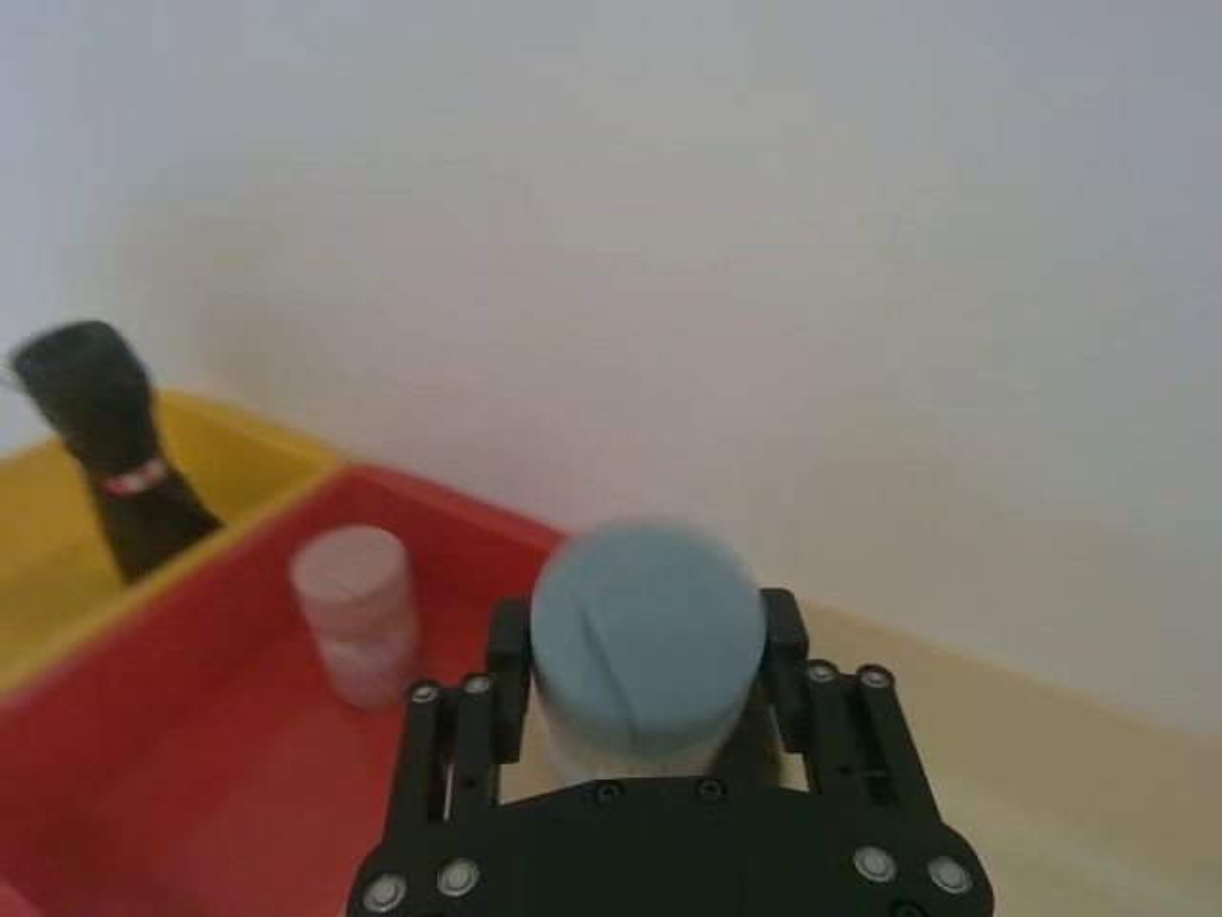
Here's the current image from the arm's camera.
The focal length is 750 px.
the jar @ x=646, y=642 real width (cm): 5.0
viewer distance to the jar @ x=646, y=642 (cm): 15.9
